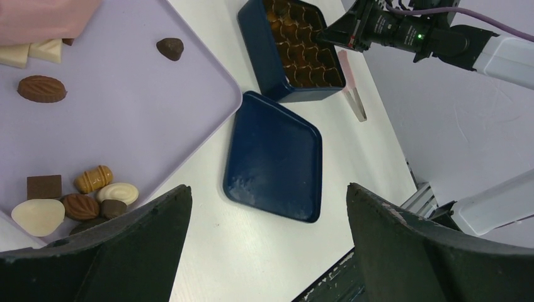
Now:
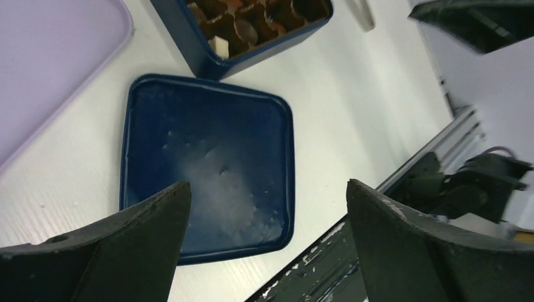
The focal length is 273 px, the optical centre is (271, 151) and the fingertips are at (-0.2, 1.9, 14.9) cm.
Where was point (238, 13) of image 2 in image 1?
[298, 68]
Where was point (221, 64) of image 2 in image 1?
[288, 88]
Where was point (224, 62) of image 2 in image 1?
[290, 87]
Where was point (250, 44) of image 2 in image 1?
[302, 85]
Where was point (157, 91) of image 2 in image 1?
[250, 105]
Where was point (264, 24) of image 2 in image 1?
[308, 78]
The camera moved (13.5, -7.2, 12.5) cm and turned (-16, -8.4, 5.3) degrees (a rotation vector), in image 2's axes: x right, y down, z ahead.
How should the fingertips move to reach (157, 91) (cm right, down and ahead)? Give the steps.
In image 1: (250, 105)
Lens distortion: small
Corrected for the turn = (250, 105) rotated by (16, 8.4, -5.3) degrees = (282, 21)
Disparity in x = 282 − 157 = 125 px
Pixels from centre = 282 − 271 = 11 px
Depth = (focal length × move right − pixels from centre × move ahead) ÷ disparity = (273 × 13.5 − 11 × 12.5) ÷ 125 = (3685.5 − 137.5) ÷ 125 = 3548 ÷ 125 = 28.4 cm
Right of the camera = (x − centre x) × depth ÷ focal length = (157 − 271) × 28.4 ÷ 273 = -11.9 cm
Down from the camera = (y − centre y) × depth ÷ focal length = (91 − 151) × 28.4 ÷ 273 = -6.2 cm
From the fingertips = (right, down, depth) − fingertips = (-11.9, -6.2, 28.4) − (-0.2, 1.9, 14.9) = (-11.7, -8.1, 13.5) cm
Is that point where the fingertips would close? no
